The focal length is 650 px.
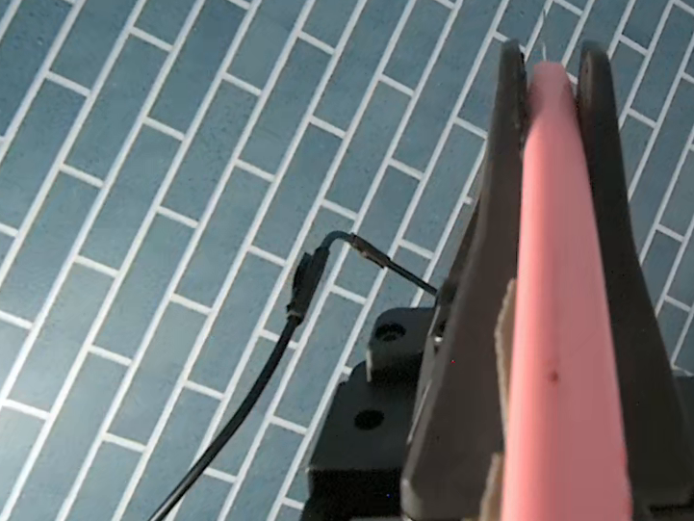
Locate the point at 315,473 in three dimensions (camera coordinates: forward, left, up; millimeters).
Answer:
(158, 4, -43)

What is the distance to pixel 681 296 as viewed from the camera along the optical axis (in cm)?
66.2

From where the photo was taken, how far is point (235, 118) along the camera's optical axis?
65.1 centimetres

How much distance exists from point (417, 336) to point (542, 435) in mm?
109

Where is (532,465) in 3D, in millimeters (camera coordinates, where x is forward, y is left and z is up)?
(67, -19, -20)

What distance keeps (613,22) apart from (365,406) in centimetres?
58.9

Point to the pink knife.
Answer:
[557,360]

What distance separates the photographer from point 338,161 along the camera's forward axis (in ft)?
2.14

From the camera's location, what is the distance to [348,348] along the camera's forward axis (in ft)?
2.23

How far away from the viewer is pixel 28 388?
69.4cm

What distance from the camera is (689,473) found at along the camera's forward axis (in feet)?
0.38

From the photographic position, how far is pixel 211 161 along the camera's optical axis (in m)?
0.66

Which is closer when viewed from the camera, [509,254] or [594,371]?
[594,371]

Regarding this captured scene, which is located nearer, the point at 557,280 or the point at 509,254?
the point at 557,280

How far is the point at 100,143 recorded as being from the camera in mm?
658

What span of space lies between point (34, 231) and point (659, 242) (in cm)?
58.7

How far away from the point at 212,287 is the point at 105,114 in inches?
6.67

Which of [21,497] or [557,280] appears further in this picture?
[21,497]
